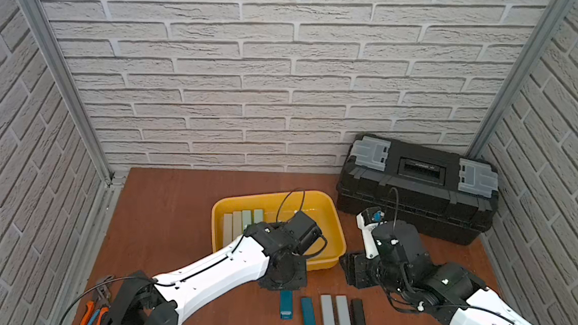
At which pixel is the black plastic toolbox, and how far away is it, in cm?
(440, 194), 96.4 cm
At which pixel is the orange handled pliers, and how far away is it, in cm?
(90, 306), 91.9 cm
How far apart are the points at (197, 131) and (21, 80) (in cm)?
46.2
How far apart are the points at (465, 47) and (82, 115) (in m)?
1.05
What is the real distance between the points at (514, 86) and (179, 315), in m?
1.03
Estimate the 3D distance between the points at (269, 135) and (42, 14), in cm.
64.8
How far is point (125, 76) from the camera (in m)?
1.00
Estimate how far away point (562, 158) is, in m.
0.84
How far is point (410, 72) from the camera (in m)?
0.99
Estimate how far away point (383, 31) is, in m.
0.91
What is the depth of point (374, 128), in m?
1.13
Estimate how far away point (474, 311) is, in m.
0.49
